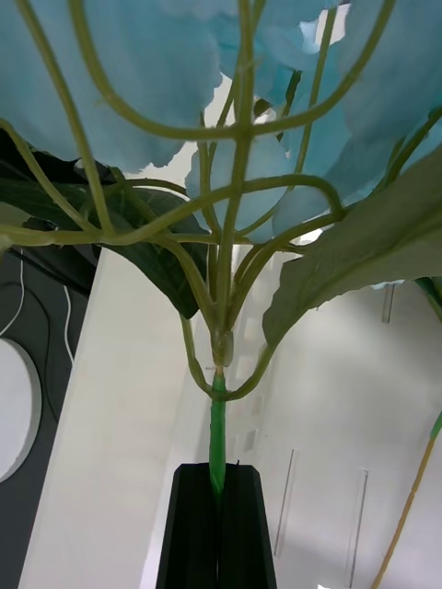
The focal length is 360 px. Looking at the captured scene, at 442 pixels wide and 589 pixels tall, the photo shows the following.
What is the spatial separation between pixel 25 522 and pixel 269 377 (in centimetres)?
28.8

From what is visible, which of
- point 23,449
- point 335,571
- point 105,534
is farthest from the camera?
point 23,449

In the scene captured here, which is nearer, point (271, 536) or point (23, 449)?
point (271, 536)

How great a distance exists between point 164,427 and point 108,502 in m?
0.09

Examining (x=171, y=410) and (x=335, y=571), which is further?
(x=171, y=410)

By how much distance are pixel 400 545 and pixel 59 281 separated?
0.38 m

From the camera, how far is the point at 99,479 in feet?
1.07

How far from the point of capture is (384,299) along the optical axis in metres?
0.27

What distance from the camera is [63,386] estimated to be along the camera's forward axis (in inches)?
14.63

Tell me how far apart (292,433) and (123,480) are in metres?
0.16

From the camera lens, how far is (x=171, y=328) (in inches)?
13.19

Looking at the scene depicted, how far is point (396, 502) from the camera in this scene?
239 millimetres

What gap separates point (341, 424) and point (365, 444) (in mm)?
20

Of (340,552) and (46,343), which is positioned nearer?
(340,552)

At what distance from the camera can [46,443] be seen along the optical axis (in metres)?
0.36

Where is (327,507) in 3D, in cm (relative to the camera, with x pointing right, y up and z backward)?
(7.6, -15.0, -25.2)

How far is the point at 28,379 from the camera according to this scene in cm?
37.4

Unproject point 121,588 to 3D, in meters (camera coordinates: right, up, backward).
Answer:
(-0.082, -0.247, -0.299)

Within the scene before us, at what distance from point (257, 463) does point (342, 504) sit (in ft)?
0.21

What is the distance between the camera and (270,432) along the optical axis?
0.28 m

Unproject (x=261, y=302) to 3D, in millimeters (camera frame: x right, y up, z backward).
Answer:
(35, -6, -304)

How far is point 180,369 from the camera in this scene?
32.3 centimetres

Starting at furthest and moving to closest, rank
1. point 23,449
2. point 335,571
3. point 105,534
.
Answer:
point 23,449
point 105,534
point 335,571
